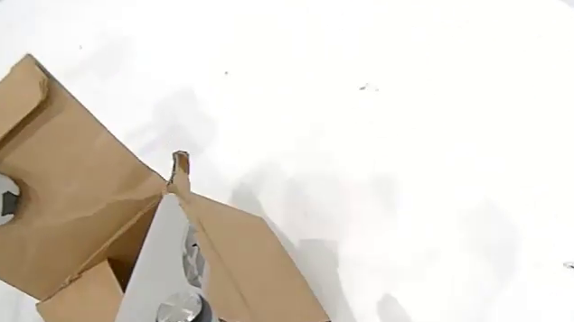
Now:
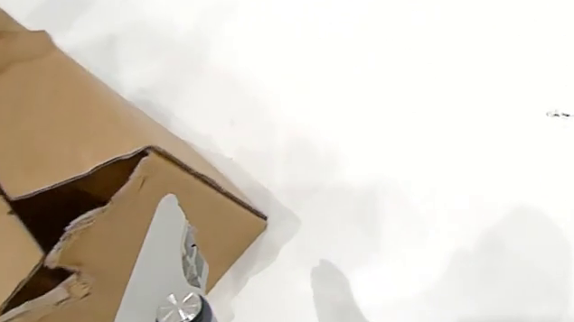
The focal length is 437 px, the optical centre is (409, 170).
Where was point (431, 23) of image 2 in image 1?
[480, 157]
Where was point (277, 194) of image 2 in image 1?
[335, 289]
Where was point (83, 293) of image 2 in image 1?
out of view
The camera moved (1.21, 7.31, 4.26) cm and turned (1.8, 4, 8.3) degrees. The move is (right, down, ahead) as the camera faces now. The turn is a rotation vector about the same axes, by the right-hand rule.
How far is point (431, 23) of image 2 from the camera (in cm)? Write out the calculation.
Match in image 1: (480, 157)
Lens distortion: small
Without the rotation = (480, 157) rotated by (-1.8, -4, -8.3) degrees = (447, 163)
Parallax in y = 163 - 23 = 140 px
Pixels from centre = 163 - 170 = -7 px
Depth = (focal length × move down - pixels from centre × move ahead) / parallax = (437 × 7.31 - (-7) × 4.26) / 140 = (3194.47 - (-29.82)) / 140 = 3224.29 / 140 = 23.0 cm
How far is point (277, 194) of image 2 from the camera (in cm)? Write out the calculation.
Match in image 1: (335, 289)
Lens distortion: small
Without the rotation = (335, 289) rotated by (-1.8, -4, -8.3) degrees = (322, 317)
Parallax in y = 317 - 194 = 123 px
Pixels from centre = 317 - 170 = 147 px
Depth = (focal length × move down - pixels from centre × move ahead) / parallax = (437 × 7.31 - 147 × 4.26) / 123 = (3194.47 - 626.22) / 123 = 2568.25 / 123 = 20.9 cm
